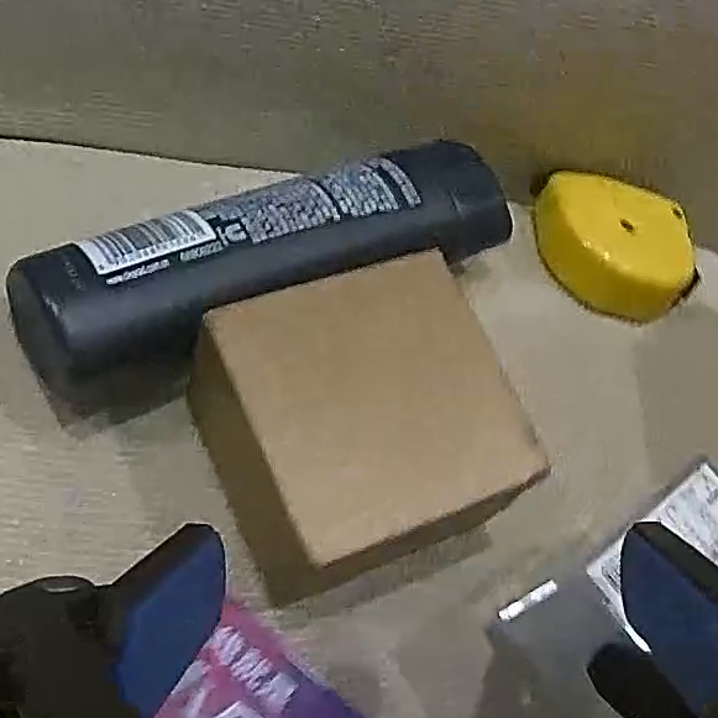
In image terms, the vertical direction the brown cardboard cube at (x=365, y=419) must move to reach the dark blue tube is up.
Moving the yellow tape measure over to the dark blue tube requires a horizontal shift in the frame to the left.
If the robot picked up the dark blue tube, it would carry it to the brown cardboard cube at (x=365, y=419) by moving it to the right in the frame.
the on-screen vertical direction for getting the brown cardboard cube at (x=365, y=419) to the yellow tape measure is up
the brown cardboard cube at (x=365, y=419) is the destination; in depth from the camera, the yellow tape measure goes closer
